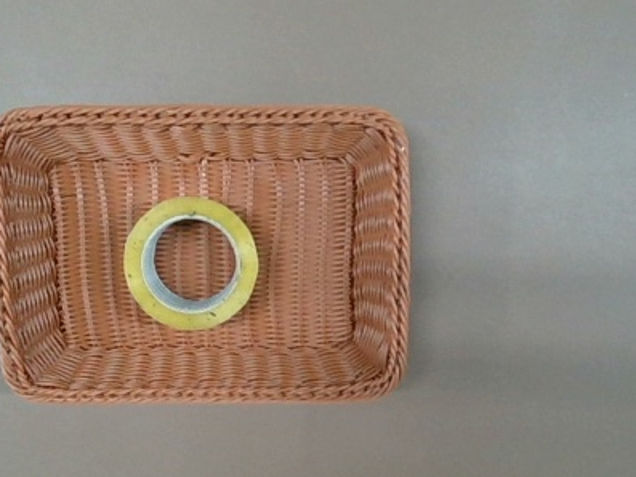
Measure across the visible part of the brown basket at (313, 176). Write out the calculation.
True span: about 24.3 cm
Endpoints: (197, 108), (197, 400)
Span in the image = 400 - 108 = 292 px
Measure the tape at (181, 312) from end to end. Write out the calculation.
True span: about 11.1 cm
Endpoints: (124, 263), (257, 263)
Span in the image = 257 - 124 = 133 px
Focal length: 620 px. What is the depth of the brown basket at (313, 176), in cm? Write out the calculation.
Distance from the camera = focal length * true span / span in the image = 620 * 24.3 / 292 = 51.6 cm
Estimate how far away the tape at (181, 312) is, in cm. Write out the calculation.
Distance from the camera = focal length * true span / span in the image = 620 * 11.1 / 133 = 51.7 cm
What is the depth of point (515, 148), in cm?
56.9
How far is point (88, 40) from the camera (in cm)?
54.6
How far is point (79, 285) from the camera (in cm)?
57.0
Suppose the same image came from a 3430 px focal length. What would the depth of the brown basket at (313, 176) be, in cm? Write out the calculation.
Distance from the camera = focal length * true span / span in the image = 3430 * 24.3 / 292 = 285.4 cm
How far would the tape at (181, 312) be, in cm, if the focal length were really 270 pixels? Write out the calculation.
Distance from the camera = focal length * true span / span in the image = 270 * 11.1 / 133 = 22.5 cm
